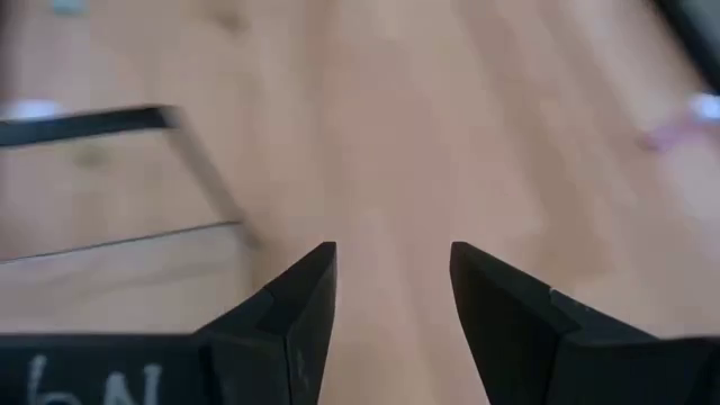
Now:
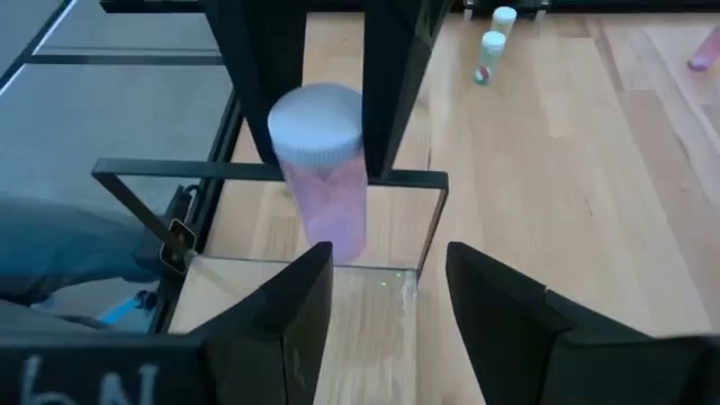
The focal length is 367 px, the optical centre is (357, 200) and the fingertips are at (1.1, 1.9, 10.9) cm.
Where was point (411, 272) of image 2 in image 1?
[232, 227]
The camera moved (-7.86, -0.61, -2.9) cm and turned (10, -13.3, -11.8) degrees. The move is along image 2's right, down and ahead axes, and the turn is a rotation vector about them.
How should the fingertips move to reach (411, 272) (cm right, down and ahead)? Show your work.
In image 1: (232, 227)
Lens distortion: small
Corrected for the turn = (232, 227) rotated by (-10, 13.3, 11.8) degrees = (310, 272)
Disparity in x = 310 − 411 = -101 px
Pixels from centre = 310 − 357 = -47 px
Depth = (focal length × move right − pixels from centre × move ahead) / disparity = (367 × (-7.86) − (-47) × (-2.9)) / (-101) = (-2884.62 − 136.3) / (-101) = -3020.92 / (-101) = 29.9 cm
Right of the camera = (x − centre x) × depth / focal length = (411 − 357) × 29.9 / 367 = 4.4 cm
Down from the camera = (y − centre y) × depth / focal length = (272 − 200) × 29.9 / 367 = 5.9 cm
From the fingertips = (right, down, depth) − fingertips = (4.4, 5.9, 29.9) − (1.1, 1.9, 10.9) = (3.3, 4.0, 19.0) cm
Is that point where the fingertips would close? no
